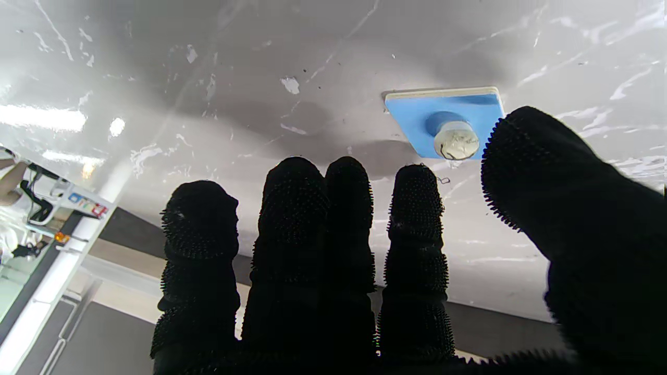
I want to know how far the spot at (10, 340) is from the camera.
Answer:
Approximately 370.0 centimetres.
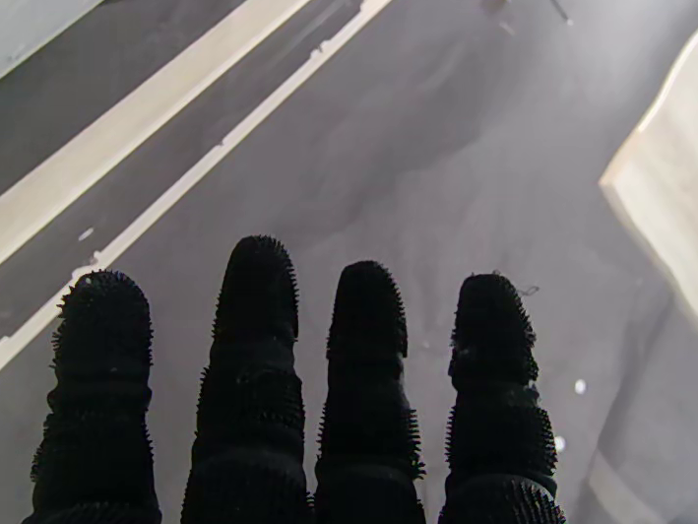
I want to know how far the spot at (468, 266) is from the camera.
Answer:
Approximately 69.7 centimetres.
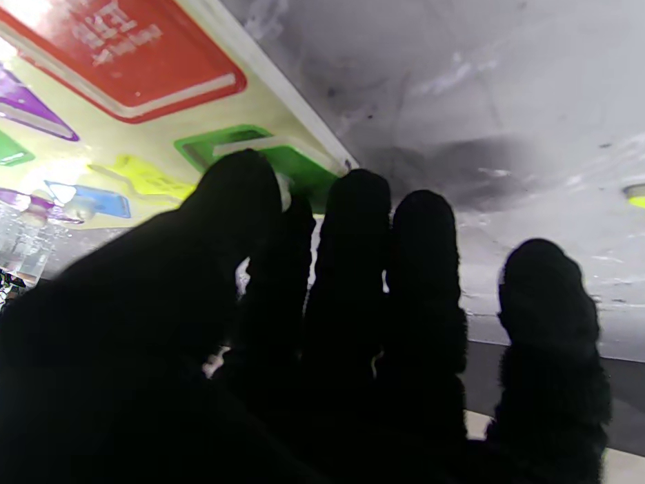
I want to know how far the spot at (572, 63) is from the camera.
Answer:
Approximately 7.0 centimetres.
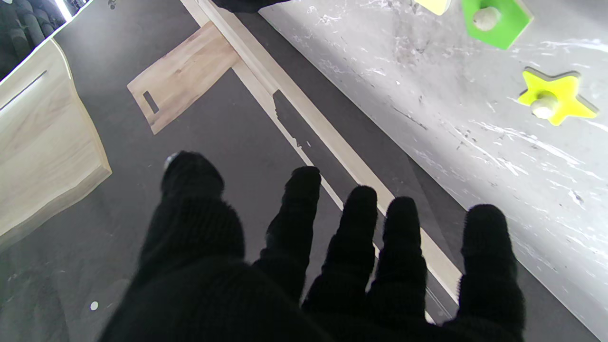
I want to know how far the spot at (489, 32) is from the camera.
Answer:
Approximately 16.4 centimetres.
